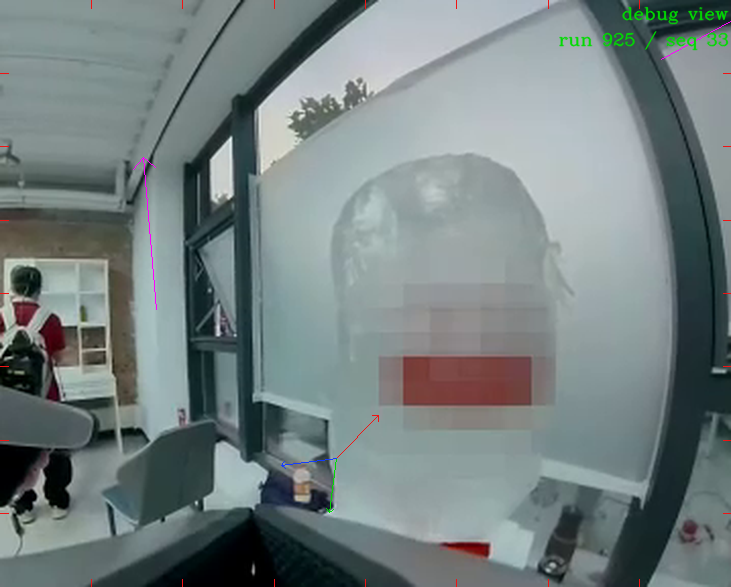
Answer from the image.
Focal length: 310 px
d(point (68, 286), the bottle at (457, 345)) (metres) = 3.39
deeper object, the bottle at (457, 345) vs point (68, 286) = point (68, 286)
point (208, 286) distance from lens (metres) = 2.21
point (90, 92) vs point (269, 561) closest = point (269, 561)
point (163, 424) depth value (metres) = 1.92
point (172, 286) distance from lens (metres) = 2.14
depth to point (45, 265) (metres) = 1.93
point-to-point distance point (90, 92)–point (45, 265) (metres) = 1.71
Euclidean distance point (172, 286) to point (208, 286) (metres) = 0.32
